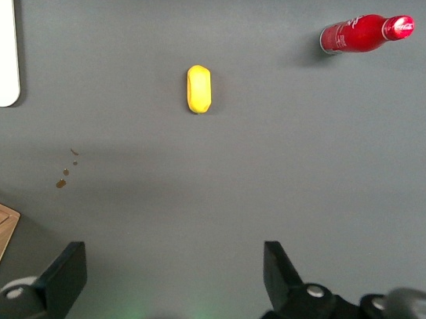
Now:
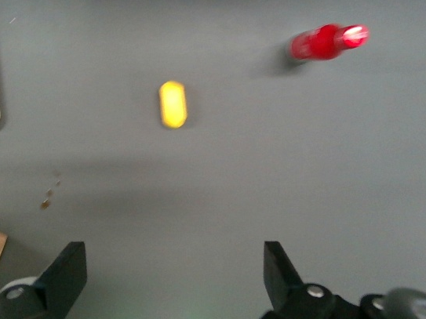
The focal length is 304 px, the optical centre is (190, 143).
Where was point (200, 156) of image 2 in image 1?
[222, 144]
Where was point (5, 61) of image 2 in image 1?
[29, 34]
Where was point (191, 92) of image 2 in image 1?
[218, 77]
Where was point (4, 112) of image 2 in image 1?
[25, 86]
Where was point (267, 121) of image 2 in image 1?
[293, 113]
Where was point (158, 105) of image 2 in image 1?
[182, 89]
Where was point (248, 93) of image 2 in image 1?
[276, 83]
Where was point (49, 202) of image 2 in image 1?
[64, 182]
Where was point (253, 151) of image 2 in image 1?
[276, 142]
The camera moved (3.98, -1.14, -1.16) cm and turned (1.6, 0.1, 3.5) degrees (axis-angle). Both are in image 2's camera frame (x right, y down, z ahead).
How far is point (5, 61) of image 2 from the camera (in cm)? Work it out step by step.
In image 1: (29, 34)
Lens distortion: small
With the camera's turn undone = (29, 34) rotated by (-1.6, -0.1, -3.5) degrees = (24, 53)
Shift in x = 24 - 5 = 19 px
Pixels from centre = 24 - 190 = -166 px
Depth = (focal length · move right - pixels from centre · move ahead) / shift = (304 · 3.98 - (-166) · (-1.16)) / 19 = (1209.92 - 192.56) / 19 = 1017.36 / 19 = 53.5 cm
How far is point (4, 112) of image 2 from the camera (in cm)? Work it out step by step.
In image 1: (25, 86)
Lens distortion: small
With the camera's turn undone = (25, 86) rotated by (-1.6, -0.1, -3.5) degrees = (22, 105)
Shift in x = 22 - 4 = 18 px
Pixels from centre = 22 - 190 = -168 px
Depth = (focal length · move right - pixels from centre · move ahead) / shift = (304 · 3.98 - (-168) · (-1.16)) / 18 = (1209.92 - 194.88) / 18 = 1015.04 / 18 = 56.4 cm
